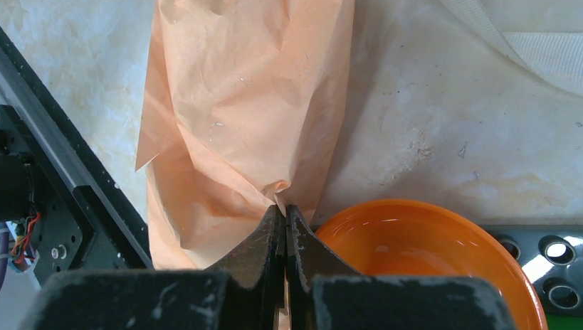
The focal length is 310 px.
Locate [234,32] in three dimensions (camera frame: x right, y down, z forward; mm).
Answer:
(-24, -56, 131)

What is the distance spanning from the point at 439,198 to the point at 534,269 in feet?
0.140

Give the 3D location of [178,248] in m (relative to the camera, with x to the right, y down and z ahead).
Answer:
(-0.059, 0.043, 0.159)

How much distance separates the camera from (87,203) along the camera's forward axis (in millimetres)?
273

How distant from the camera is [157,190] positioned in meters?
0.158

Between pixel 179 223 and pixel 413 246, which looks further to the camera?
pixel 179 223

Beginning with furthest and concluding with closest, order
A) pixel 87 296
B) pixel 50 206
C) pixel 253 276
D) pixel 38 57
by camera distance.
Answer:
pixel 38 57
pixel 50 206
pixel 253 276
pixel 87 296

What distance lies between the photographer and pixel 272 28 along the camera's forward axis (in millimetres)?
127

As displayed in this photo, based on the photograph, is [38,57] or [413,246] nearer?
[413,246]

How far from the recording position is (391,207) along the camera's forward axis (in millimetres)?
125

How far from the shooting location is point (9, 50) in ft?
1.138

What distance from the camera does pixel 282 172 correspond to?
0.411 ft

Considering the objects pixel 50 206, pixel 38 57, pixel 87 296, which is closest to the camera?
pixel 87 296

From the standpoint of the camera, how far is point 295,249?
8.9 cm

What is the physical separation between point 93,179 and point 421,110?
282 millimetres

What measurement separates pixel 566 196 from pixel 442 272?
5.8 centimetres

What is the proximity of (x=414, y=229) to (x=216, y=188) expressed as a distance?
0.097m

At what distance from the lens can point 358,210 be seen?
0.429ft

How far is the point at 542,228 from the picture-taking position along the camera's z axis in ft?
0.384

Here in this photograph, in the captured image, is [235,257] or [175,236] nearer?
[235,257]

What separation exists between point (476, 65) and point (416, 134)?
38 mm

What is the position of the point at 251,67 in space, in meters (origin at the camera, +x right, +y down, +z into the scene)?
(-0.017, -0.041, 0.130)

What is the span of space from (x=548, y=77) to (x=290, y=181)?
110mm
